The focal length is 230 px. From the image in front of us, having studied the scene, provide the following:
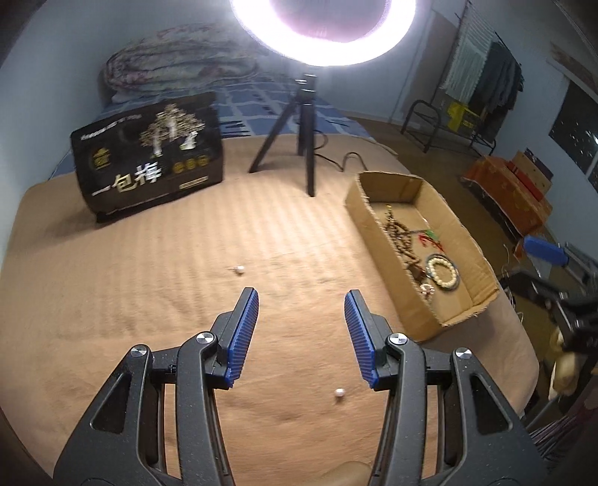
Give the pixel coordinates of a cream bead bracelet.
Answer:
(444, 271)

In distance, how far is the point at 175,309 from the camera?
0.715 ft

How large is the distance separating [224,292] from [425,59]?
2.399m

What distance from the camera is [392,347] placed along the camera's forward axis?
0.238ft

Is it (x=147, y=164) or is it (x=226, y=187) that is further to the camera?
(x=226, y=187)

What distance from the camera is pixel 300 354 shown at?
0.705 feet

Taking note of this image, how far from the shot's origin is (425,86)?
1.648 meters

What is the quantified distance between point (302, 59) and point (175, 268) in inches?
12.91

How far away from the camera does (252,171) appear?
40.6 centimetres

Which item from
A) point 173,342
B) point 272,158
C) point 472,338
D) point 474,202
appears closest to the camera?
point 173,342

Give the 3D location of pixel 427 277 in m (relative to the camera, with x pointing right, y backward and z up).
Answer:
(0.175, -0.280, -0.058)

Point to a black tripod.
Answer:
(302, 135)

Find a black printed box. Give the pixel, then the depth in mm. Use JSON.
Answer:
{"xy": [149, 157], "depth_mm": 264}

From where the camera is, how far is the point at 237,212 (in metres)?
0.332

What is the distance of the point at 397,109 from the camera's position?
5.968 ft

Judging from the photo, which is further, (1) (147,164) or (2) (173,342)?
(1) (147,164)

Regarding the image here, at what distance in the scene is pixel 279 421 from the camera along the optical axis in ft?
0.540

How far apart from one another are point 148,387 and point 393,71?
222.5cm

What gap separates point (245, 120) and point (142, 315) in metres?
0.574

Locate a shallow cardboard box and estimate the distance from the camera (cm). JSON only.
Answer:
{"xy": [482, 269], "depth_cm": 27.8}

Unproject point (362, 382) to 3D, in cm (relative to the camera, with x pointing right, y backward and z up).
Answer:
(6.7, -20.3, -15.5)

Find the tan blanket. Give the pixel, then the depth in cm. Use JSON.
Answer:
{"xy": [149, 280], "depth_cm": 23.1}
